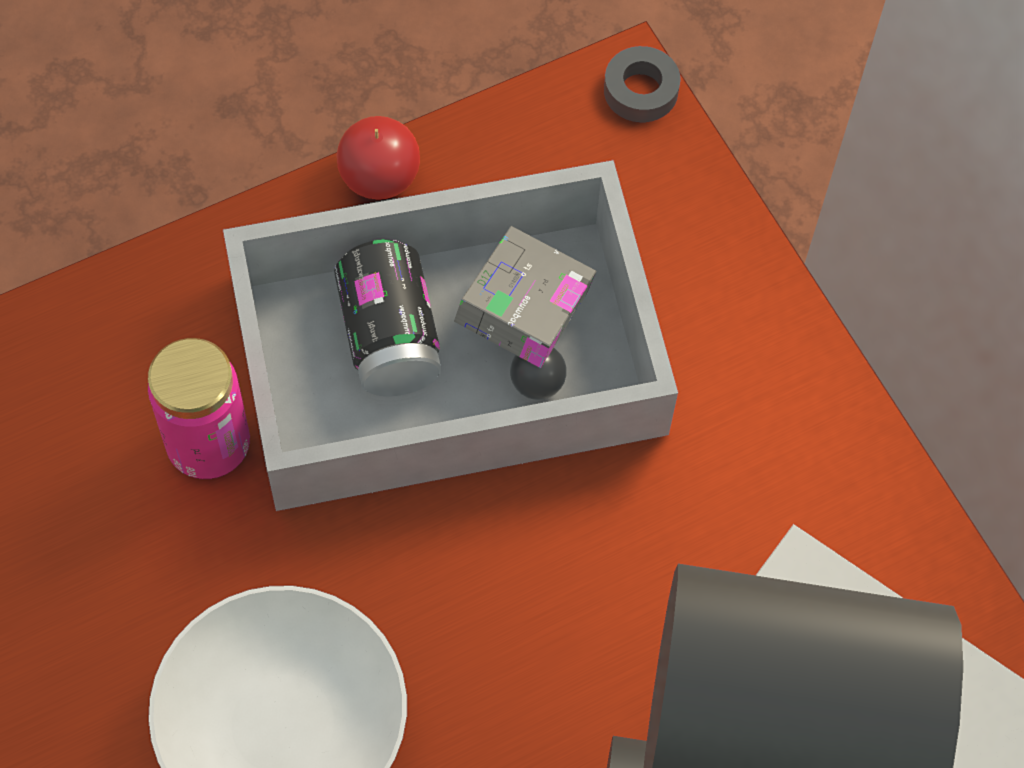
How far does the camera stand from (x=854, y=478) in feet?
5.149

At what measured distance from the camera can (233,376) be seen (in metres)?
1.481

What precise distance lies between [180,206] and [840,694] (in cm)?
187.9

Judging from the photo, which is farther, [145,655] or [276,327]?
[276,327]

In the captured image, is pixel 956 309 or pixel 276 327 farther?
pixel 956 309

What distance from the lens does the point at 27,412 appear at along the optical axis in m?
1.578

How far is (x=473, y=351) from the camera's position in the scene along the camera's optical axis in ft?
5.265

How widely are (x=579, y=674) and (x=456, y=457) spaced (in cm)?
18.1

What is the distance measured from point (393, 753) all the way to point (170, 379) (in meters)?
0.301

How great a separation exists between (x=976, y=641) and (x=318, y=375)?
20.73 inches

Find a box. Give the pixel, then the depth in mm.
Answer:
[525,296], 1549 mm

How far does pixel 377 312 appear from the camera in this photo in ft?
5.068

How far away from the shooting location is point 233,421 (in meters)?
1.496

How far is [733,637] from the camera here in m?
0.733

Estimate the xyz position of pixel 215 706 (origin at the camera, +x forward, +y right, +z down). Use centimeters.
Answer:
(147.8, -20.9, 22.8)

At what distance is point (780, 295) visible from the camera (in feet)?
5.363

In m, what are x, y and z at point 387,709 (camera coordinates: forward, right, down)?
(1.461, -0.087, 0.227)
